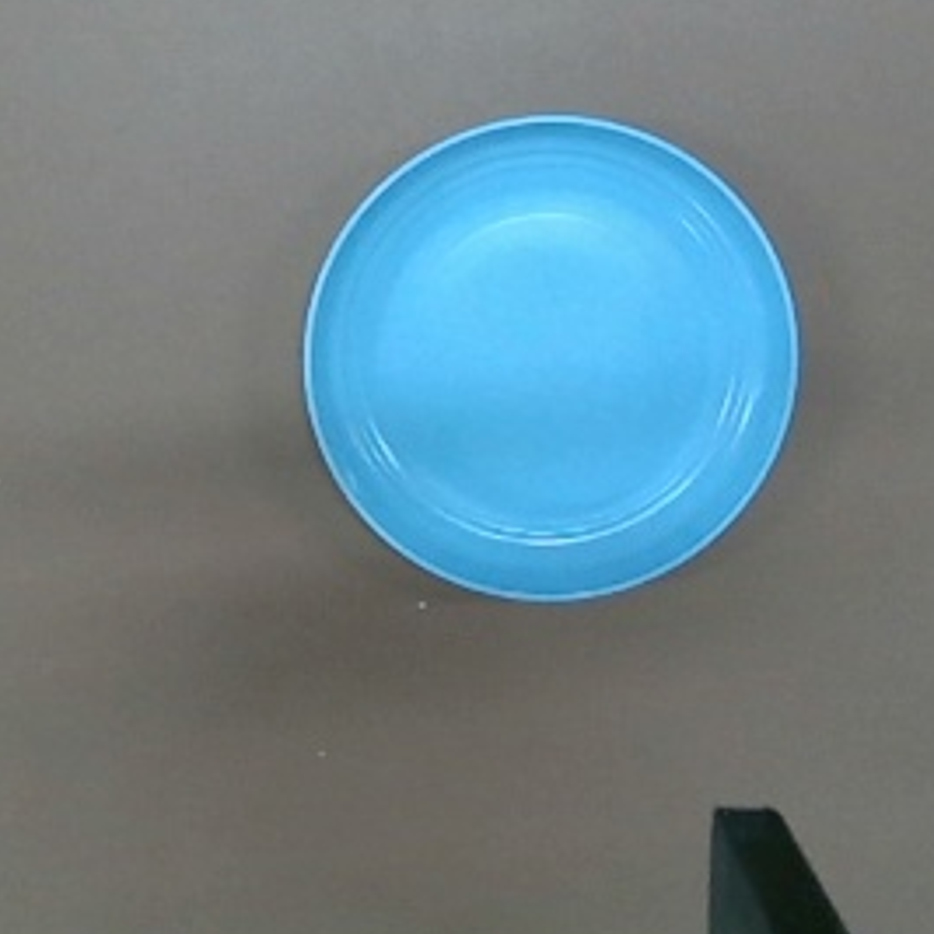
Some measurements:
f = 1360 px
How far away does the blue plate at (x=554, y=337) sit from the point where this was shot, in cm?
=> 56.0 cm.
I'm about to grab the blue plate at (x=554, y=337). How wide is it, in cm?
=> 19.6 cm.
